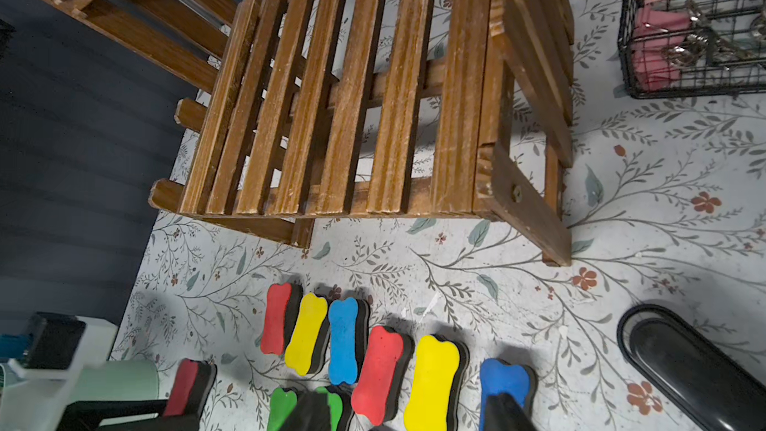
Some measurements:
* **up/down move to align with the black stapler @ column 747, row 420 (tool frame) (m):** down: 0.08
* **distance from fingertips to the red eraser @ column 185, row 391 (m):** 0.33
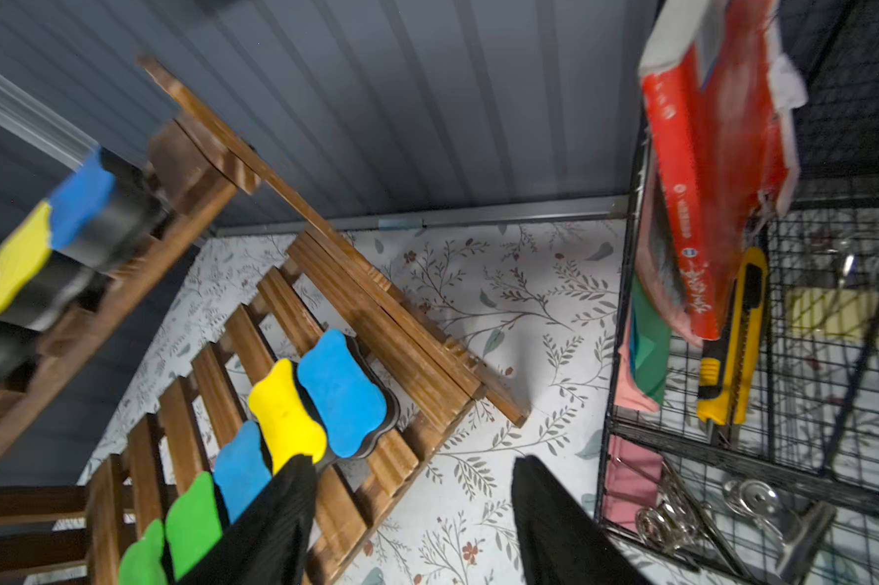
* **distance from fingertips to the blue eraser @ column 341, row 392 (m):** 0.11
